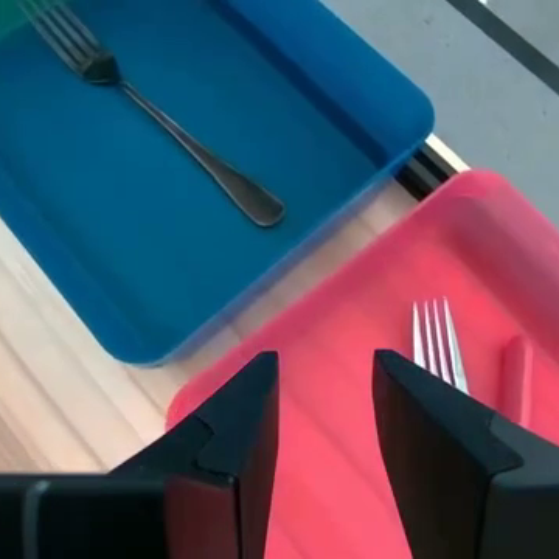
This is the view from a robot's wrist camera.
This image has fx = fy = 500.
**Would the horizontal pixel coordinate of the centre be larger than that of the fork located at x=58, y=24? Answer in JSON.**
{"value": "yes"}

**Is the gripper's right side, from the camera's view, the side facing the fork located at x=58, y=24? Answer in JSON.**
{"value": "no"}

